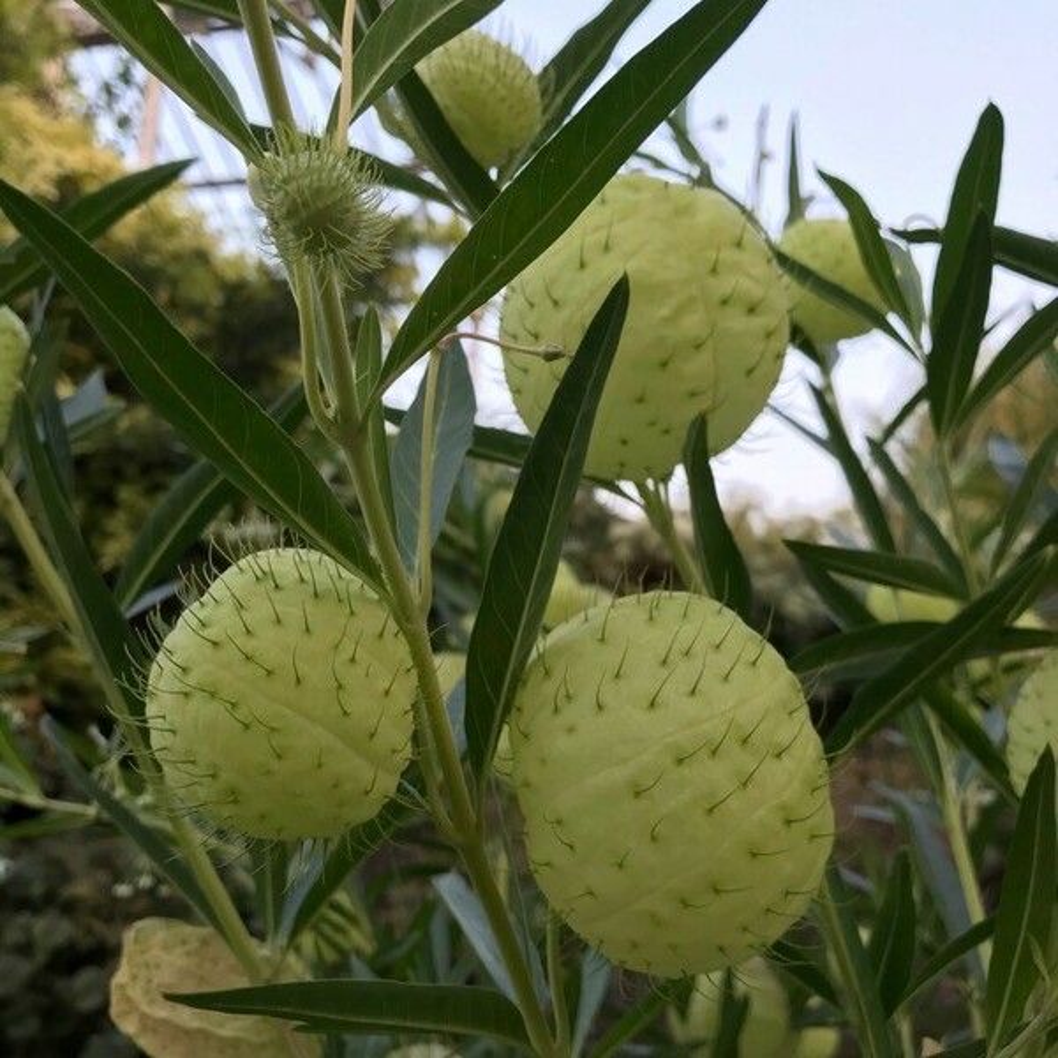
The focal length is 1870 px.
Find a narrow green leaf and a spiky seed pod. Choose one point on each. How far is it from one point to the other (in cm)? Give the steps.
Narrow green leaf: pixel (536, 535), depth ≈ 34.4 cm
Spiky seed pod: pixel (670, 783), depth ≈ 31.9 cm
Gap in the image plane ≈ 4.8 cm
Depth gap = 34.4 − 31.9 = 2.5 cm
Straight-line distance = √(gap in the image plane² + depth gap²) = √(4.8² + 2.5²) = 5.4 cm
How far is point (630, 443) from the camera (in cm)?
37.8
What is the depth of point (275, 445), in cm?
32.8
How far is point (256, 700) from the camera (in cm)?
32.5
